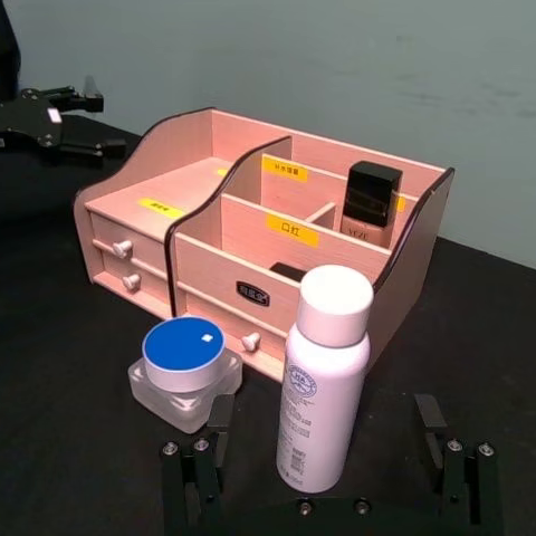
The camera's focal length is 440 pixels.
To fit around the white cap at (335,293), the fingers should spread 3.2 centimetres.
